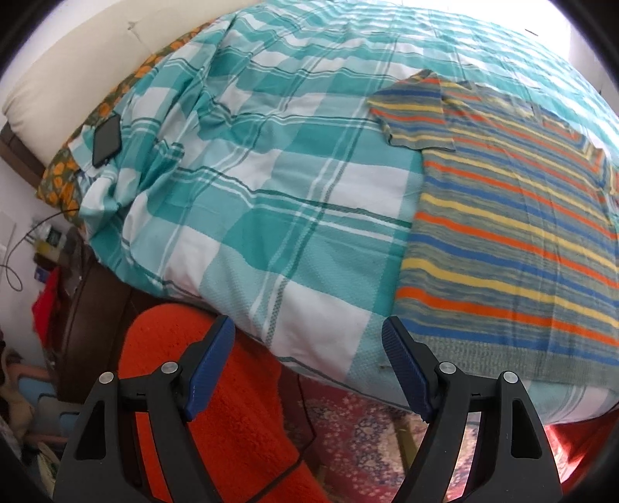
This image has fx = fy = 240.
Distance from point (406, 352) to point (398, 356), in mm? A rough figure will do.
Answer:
8
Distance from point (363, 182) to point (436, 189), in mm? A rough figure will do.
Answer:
82
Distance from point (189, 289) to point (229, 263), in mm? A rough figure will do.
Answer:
62
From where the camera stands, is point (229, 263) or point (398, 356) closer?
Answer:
point (398, 356)
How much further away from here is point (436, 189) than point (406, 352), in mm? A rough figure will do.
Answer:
139
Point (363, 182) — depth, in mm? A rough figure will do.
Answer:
253
